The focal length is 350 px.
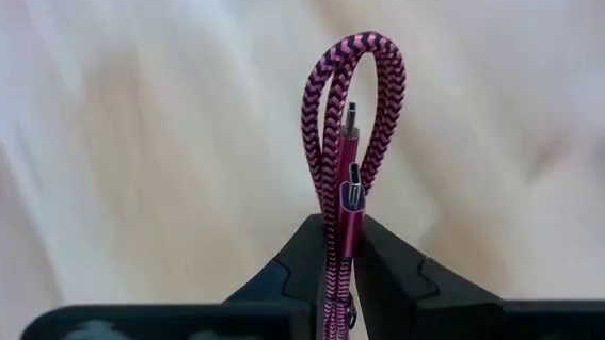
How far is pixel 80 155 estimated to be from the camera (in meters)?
0.178

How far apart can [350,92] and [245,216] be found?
7.4cm

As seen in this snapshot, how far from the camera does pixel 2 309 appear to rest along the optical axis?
0.179m

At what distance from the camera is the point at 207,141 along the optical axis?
166mm

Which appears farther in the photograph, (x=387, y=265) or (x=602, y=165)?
(x=602, y=165)

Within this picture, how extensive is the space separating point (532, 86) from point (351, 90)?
0.076m

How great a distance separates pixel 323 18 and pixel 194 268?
0.429 feet

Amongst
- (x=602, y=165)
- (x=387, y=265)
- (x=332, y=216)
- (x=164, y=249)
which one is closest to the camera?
(x=387, y=265)

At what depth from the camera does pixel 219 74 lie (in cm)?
16.8

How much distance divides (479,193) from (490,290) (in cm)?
4.0

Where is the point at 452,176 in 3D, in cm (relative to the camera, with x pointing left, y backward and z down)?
(-6.4, -14.5, 0.3)

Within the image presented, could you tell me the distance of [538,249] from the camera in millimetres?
137

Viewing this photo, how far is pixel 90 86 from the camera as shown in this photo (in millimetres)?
180

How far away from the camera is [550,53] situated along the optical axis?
14.2 centimetres

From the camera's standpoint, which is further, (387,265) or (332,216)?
(332,216)

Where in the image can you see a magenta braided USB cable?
(348,152)

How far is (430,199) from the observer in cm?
14.6

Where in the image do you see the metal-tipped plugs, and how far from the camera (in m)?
[352,201], 0.089 m

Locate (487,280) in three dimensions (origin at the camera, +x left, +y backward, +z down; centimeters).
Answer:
(-7.7, -14.0, 4.6)
